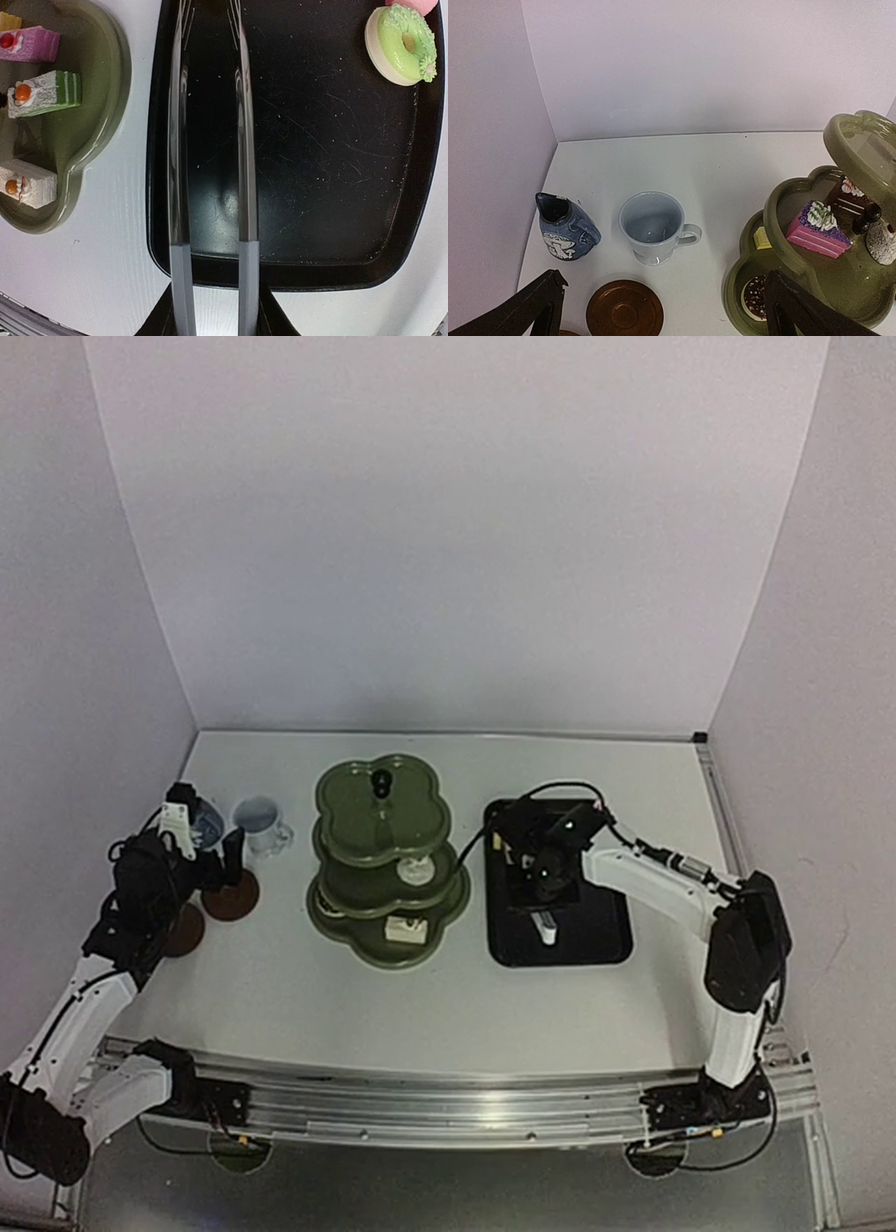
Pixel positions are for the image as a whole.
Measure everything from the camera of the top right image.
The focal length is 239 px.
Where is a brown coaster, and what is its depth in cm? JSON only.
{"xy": [625, 309], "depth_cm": 29.2}
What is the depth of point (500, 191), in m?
0.317
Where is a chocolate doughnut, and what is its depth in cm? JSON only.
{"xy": [756, 297], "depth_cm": 27.9}
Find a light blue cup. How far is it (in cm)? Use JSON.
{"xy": [651, 227], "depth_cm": 36.2}
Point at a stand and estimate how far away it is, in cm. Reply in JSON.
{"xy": [784, 209], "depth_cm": 25.8}
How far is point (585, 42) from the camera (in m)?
0.430
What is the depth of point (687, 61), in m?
0.482
